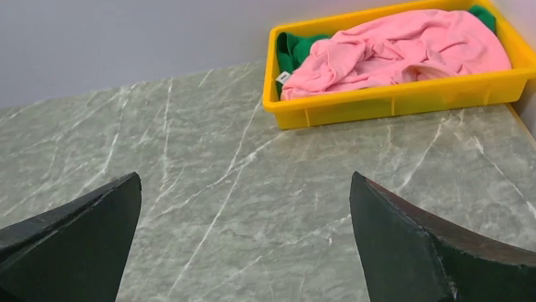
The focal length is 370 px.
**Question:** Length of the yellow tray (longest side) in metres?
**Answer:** 0.376

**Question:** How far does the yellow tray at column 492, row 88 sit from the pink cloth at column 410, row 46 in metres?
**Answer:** 0.162

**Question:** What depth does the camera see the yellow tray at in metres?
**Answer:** 0.487

